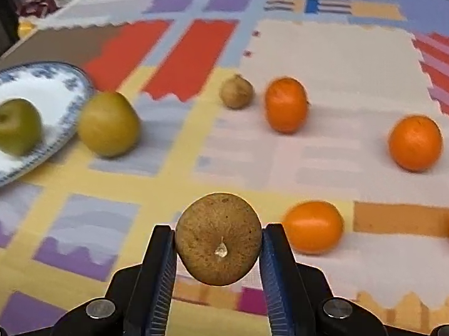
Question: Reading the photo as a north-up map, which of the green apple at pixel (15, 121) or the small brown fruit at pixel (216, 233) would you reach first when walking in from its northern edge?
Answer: the green apple

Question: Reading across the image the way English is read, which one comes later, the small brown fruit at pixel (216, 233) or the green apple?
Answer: the small brown fruit

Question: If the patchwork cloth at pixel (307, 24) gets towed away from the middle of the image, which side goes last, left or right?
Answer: left

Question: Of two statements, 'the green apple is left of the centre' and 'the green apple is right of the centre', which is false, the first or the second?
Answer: the second

